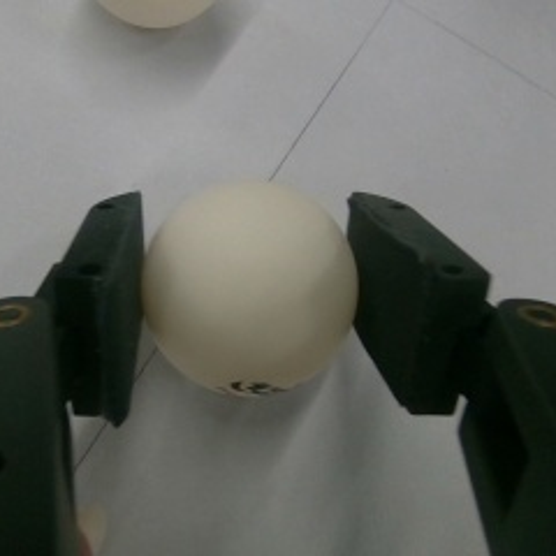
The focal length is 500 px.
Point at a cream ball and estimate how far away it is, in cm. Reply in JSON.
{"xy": [251, 288], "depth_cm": 8.4}
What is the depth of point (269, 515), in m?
0.103
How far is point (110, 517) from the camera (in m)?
0.099
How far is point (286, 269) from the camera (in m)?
0.085
